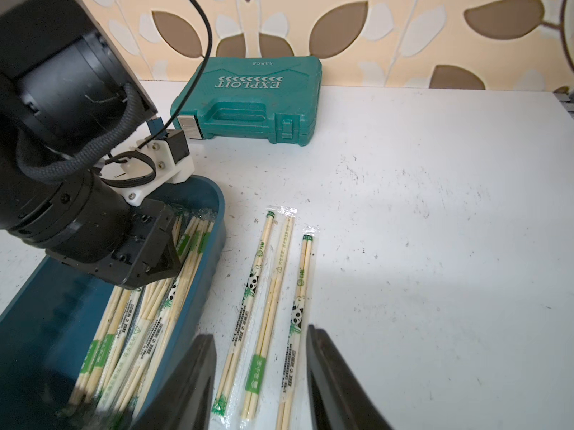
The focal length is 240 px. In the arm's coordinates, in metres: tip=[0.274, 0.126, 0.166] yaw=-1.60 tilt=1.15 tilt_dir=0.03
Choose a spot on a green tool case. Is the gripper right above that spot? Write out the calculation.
Green tool case: at (254, 97)
Spot straight below the gripper: (275, 390)
Gap right in the picture ~ -0.017 m
Gap up in the picture ~ 0.373 m
Picture right, in the arm's axes = (cos(yaw), sin(yaw)) = (cos(-1.60), sin(-1.60)) = (-0.029, -1.000)
Picture up, in the arm's axes = (-sin(yaw), cos(yaw)) = (1.000, -0.029)
Move = gap right * picture right + gap up * picture up = -0.017 * (-0.029, -1.000) + 0.373 * (1.000, -0.029) = (0.373, 0.006) m
Goal = tip + move = (0.274, 0.126) + (0.373, 0.006) = (0.647, 0.132) m
Length of the move = sqrt(0.373**2 + 0.006**2) = 0.373 m
Lined up (within 0.02 m)? 0.373 >= 0.02, so no
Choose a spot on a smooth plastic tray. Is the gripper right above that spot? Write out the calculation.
Smooth plastic tray: at (24, 363)
Spot straight below the gripper: (275, 390)
Gap right in the picture ~ -0.238 m
Gap up in the picture ~ 0.016 m
Picture right, in the arm's axes = (cos(yaw), sin(yaw)) = (cos(-1.60), sin(-1.60)) = (-0.029, -1.000)
Picture up, in the arm's axes = (-sin(yaw), cos(yaw)) = (1.000, -0.029)
Move = gap right * picture right + gap up * picture up = -0.238 * (-0.029, -1.000) + 0.016 * (1.000, -0.029) = (0.023, 0.238) m
Goal = tip + move = (0.274, 0.126) + (0.023, 0.238) = (0.297, 0.364) m
Length of the move = sqrt(0.023**2 + 0.238**2) = 0.239 m
Lined up (within 0.02 m)? 0.239 >= 0.02, so no
